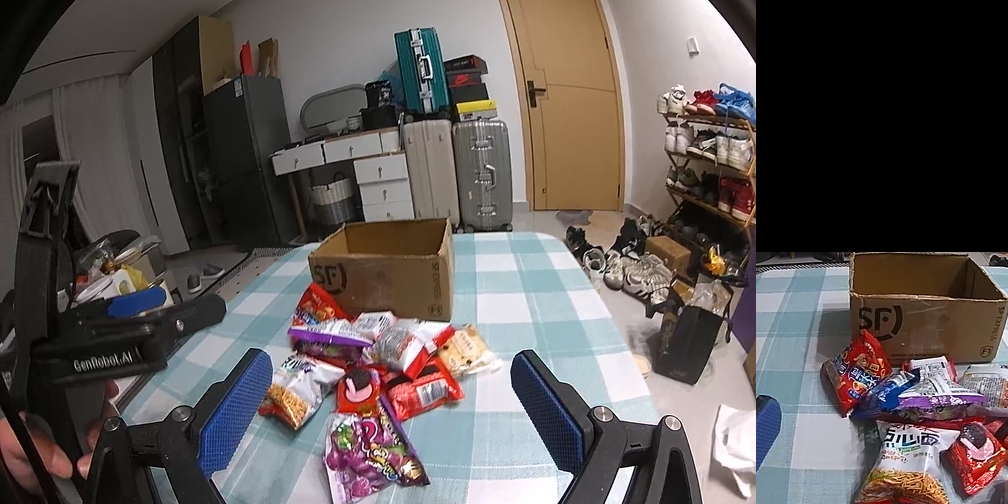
Prompt: Could you estimate how far the cardboard box at (930,307) is from the camera, in centimeters? Roughly is fine. Say it as you would aloud.
Response: Thirty-nine centimetres.

Prompt: Compare the surface at (1003,336) with the surface at (769,298): which one is closer to the camera?
Response: The surface at (1003,336).

Prompt: How far away does the surface at (830,396) sit from the point where this was shot, in centimeters? Roughly is fine. Say it as you would aloud.
Response: Forty-two centimetres.

Prompt: Let me know whether the surface at (951,263) is farther from the camera than 70 centimetres.
Response: No.

Prompt: From where the camera sits, does the surface at (799,396) lie nearer than the surface at (944,460)?
Response: No.

